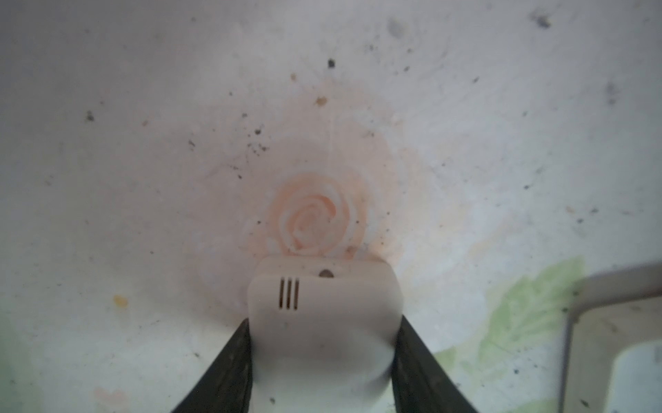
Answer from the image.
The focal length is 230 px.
depth to the spot at pixel column 587, row 292 (cm) = 8.8
the remote at pixel column 323, row 293 observed depth (cm) = 7.4
the spot at pixel column 131, row 55 distance to camera (cm) = 7.0
